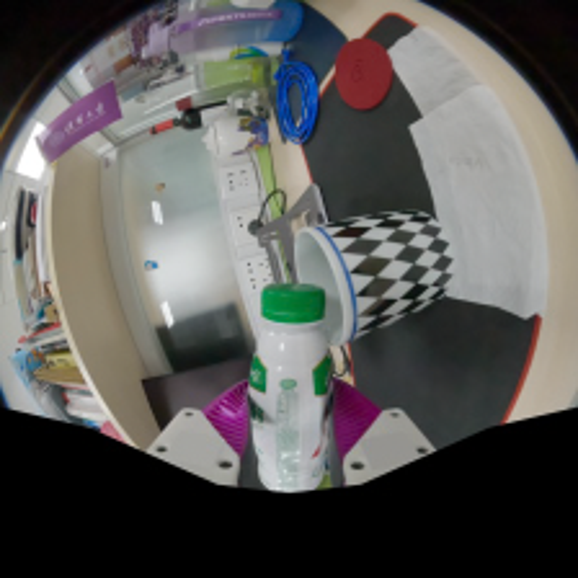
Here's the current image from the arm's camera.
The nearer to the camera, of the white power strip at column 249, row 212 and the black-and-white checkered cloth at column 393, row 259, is the black-and-white checkered cloth.
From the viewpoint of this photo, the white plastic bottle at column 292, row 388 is one hundred two millimetres away.
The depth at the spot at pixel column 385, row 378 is two hundred fifty-six millimetres.
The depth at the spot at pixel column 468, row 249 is one hundred eight millimetres.
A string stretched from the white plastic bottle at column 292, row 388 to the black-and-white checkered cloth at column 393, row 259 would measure eighty-five millimetres.
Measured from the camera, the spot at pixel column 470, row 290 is one hundred thirteen millimetres away.
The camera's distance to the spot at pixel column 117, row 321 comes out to four hundred twenty-one millimetres.
